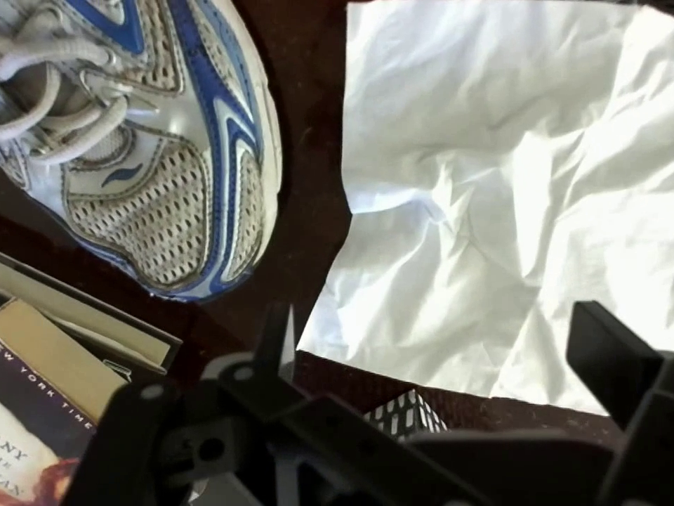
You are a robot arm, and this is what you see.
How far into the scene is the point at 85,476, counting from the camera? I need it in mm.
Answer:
84mm
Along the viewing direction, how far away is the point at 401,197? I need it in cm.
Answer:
23.7cm
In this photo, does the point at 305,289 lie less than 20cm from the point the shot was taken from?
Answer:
no
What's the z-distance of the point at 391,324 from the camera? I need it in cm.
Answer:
26.7cm
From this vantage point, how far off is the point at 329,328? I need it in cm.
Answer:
27.3cm
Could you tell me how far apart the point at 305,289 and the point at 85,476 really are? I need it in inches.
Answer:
7.4in
